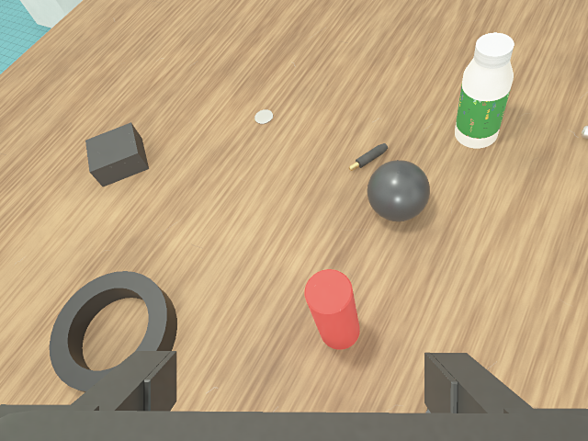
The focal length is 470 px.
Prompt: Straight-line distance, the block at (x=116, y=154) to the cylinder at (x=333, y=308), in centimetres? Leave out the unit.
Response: 33.1

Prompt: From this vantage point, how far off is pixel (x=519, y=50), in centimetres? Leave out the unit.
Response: 53.9

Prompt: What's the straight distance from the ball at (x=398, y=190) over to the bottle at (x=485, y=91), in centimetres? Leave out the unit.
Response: 11.9

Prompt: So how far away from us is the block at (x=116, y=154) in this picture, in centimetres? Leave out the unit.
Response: 52.6

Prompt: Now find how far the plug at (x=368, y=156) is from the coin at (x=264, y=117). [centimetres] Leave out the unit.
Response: 14.3

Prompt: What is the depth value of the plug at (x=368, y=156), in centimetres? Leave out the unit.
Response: 48.4

